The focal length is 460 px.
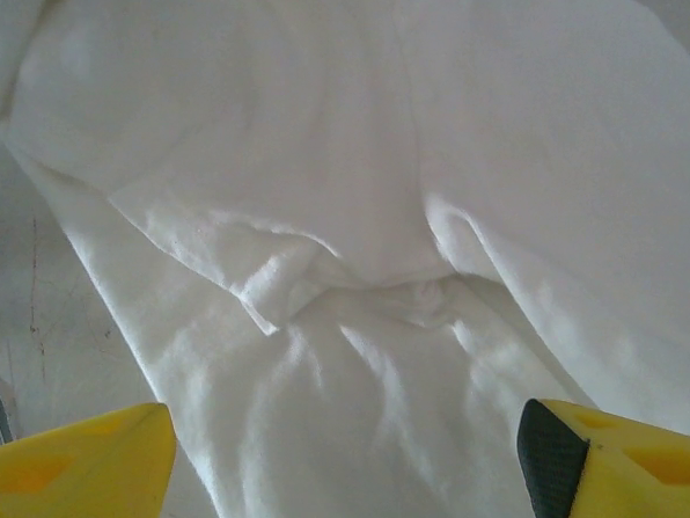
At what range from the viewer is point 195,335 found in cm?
17.7

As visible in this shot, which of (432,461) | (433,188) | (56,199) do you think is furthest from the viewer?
(56,199)

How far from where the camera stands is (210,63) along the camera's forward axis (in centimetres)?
20.6

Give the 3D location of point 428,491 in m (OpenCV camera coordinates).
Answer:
(0.027, 0.076, 0.148)

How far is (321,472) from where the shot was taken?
156 mm

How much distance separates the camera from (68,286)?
0.639 ft

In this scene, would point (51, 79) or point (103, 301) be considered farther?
point (51, 79)

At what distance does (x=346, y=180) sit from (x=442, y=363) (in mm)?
79

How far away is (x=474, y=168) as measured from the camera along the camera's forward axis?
173mm

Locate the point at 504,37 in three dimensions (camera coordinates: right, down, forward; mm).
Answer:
(65, -91, 186)

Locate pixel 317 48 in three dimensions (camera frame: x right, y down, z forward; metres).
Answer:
(-0.012, -0.094, 0.200)

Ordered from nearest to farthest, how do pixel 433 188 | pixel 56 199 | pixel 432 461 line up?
1. pixel 432 461
2. pixel 433 188
3. pixel 56 199

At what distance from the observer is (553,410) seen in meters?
0.083

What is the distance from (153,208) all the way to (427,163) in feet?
0.380

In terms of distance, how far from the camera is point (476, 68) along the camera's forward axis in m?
0.184

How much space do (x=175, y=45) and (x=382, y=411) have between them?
187mm

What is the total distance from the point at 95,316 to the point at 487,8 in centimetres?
21.0

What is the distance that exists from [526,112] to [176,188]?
146 mm

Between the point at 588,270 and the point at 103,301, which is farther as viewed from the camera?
the point at 103,301

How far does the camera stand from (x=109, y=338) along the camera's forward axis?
0.606 ft

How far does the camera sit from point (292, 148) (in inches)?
7.47

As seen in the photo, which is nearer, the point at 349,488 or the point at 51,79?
the point at 349,488

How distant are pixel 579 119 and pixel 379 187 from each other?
0.079 metres
